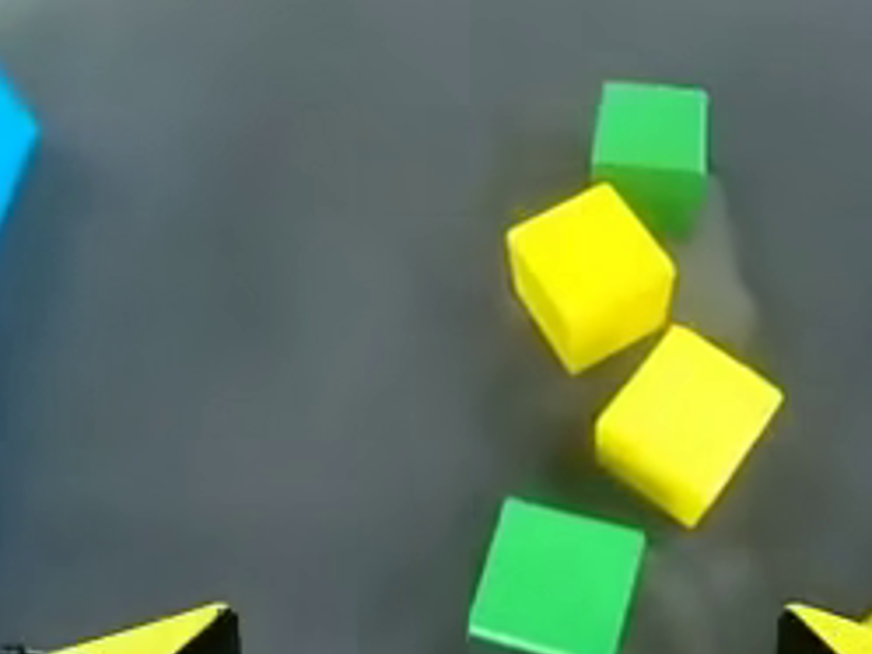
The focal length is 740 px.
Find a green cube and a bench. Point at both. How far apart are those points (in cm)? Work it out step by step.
Green cube: pixel (555, 582), depth ≈ 13.6 cm
Bench: pixel (166, 5), depth ≈ 27.8 cm
Difference in the image plane ≈ 26.8 cm
Depth difference = 27.8 - 13.6 = 14.2 cm
Total distance = √(difference in the image plane² + depth difference²) = √(26.8² + 14.2²) = 30.3 cm
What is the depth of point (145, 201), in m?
0.228
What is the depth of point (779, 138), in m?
0.214
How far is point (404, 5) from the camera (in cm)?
25.6
